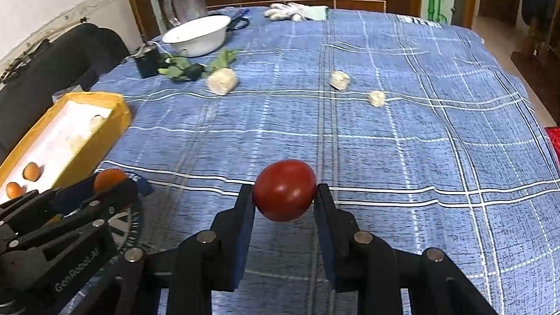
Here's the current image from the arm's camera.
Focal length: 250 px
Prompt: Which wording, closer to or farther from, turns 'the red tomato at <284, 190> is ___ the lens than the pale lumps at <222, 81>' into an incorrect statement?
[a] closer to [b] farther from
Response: [b]

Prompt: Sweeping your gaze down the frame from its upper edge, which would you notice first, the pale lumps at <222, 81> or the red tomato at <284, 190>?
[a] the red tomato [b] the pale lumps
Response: [b]

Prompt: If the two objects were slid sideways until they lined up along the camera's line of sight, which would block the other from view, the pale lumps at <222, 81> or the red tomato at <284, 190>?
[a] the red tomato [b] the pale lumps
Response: [a]

